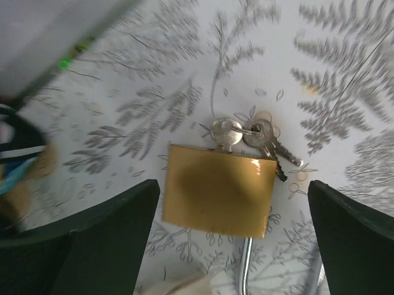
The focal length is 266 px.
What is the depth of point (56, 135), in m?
0.19
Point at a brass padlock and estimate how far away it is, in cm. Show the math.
Location: (218, 190)
Edge pixels: (165, 184), (270, 199)
Size in the image = √((270 − 165)² + (199 − 184)²) = 106 px
Physical size ≈ 7.1 cm
Depth = focal length × physical size ÷ size in the image = 266 × 7.1 ÷ 106 = 17.8 cm
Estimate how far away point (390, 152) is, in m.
0.17
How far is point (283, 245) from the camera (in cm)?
18.3
